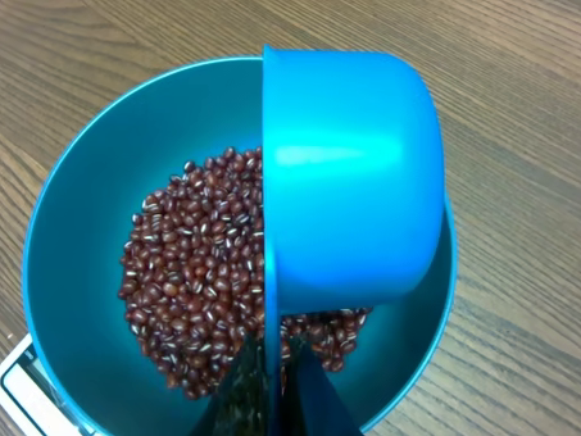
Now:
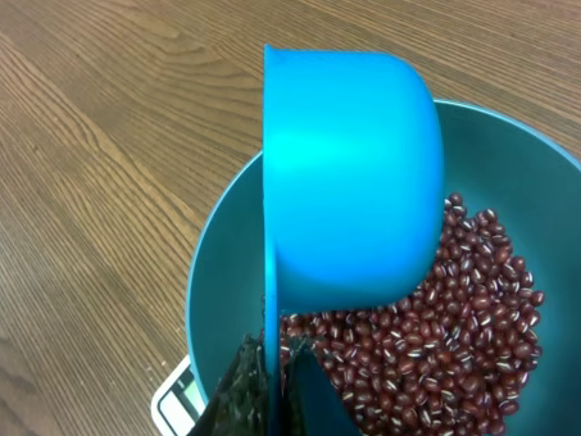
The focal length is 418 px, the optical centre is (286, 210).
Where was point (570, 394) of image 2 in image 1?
[394, 329]
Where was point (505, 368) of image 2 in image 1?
[347, 313]
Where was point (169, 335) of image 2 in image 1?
[17, 305]
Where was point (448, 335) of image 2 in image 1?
hidden
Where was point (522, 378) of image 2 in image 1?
[361, 320]
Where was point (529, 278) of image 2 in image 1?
hidden
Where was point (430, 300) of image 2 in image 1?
hidden
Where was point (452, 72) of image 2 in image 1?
[320, 44]
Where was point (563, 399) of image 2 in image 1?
[389, 334]
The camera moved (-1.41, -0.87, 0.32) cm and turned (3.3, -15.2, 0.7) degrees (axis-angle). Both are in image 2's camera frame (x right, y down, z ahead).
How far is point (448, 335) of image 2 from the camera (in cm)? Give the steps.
Same point in image 1: hidden, so can't triangulate
Depth ≈ 18.9 cm
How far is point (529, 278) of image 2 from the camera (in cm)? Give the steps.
Same point in image 1: hidden, so can't triangulate
Depth ≈ 19.1 cm
